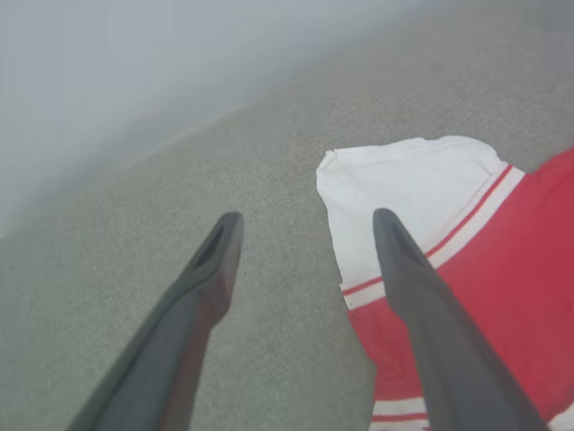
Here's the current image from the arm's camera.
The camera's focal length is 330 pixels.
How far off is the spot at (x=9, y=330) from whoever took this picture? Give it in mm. 319 millimeters.
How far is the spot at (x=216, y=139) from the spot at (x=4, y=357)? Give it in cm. 27 centimeters.
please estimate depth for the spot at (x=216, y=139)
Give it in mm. 360 millimeters.
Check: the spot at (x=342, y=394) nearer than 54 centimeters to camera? Yes.
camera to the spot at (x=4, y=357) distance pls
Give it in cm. 31 centimeters.
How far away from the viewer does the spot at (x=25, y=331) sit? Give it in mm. 313 millimeters.
